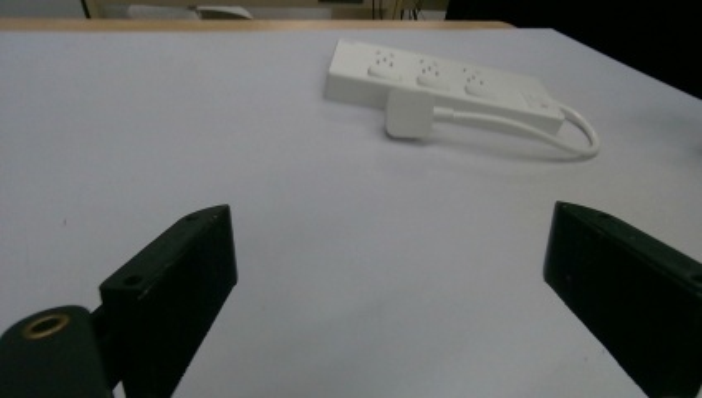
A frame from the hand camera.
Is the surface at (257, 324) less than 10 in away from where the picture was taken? yes
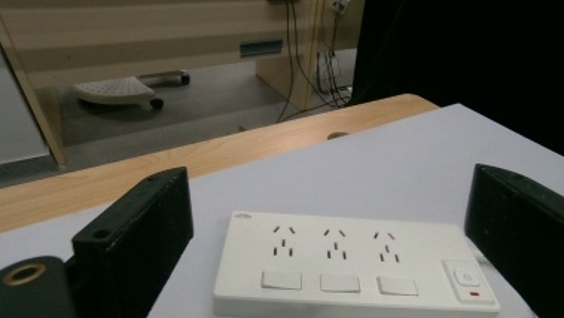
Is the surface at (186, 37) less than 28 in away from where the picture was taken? no
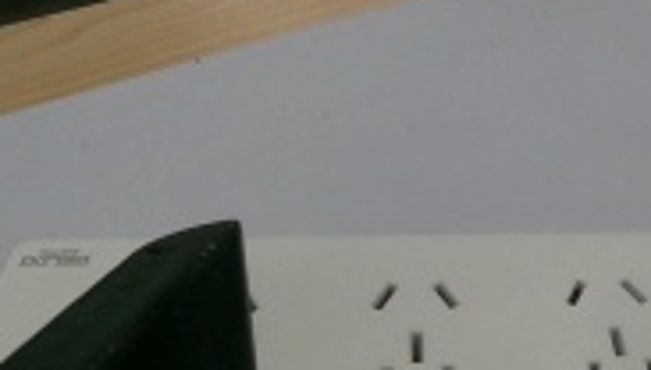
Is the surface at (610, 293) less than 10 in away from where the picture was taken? yes
